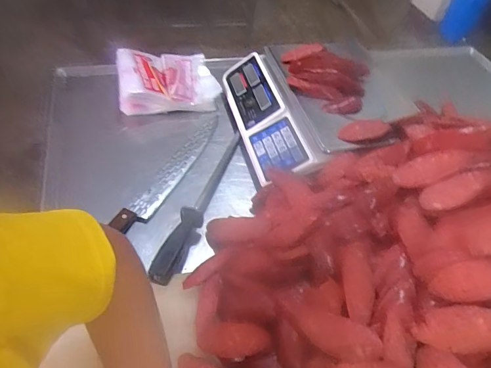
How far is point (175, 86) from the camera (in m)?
0.748
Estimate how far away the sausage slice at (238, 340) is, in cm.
44.9
